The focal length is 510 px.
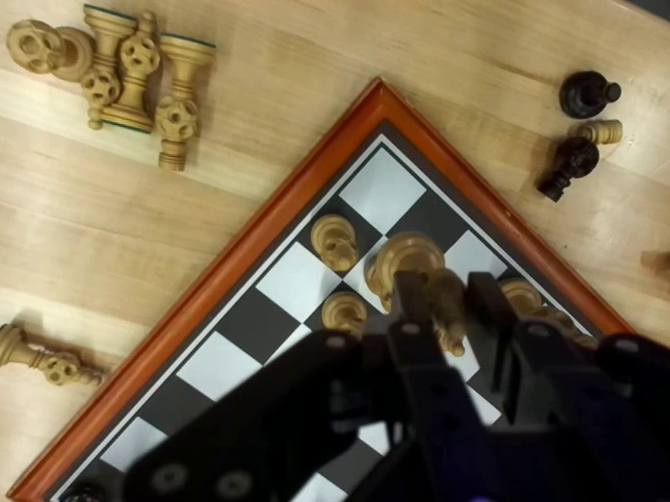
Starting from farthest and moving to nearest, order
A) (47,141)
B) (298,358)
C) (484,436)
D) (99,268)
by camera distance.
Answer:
(99,268), (47,141), (298,358), (484,436)

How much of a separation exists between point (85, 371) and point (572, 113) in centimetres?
36.2

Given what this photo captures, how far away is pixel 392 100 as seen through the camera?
0.310 meters

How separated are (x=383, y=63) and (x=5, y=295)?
11.06 inches

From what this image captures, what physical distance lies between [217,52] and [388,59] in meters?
0.104

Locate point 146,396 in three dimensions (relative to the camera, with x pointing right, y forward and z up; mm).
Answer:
(-123, 341, -95)

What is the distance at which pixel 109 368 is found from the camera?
1.157 feet

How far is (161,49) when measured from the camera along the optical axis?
0.287m

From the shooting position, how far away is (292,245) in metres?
0.324

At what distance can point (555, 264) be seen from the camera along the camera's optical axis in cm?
34.6

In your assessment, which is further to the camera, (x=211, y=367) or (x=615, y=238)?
(x=615, y=238)

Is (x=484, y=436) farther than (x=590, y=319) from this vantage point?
No

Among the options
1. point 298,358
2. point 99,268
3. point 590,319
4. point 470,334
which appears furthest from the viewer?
point 590,319

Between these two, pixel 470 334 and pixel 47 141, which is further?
pixel 47 141

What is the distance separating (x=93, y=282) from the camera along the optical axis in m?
0.337

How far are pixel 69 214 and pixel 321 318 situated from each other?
16.9 cm

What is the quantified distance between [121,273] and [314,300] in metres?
0.126

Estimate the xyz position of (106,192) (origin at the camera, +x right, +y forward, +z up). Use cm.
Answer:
(-14.2, 32.4, 3.6)

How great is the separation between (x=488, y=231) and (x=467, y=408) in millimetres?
258

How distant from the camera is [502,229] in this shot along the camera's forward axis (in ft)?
1.096

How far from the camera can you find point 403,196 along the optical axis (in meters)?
0.322

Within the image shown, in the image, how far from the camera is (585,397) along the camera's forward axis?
3.64 inches

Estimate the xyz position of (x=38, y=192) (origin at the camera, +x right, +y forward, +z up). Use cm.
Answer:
(-18.1, 32.1, 3.6)
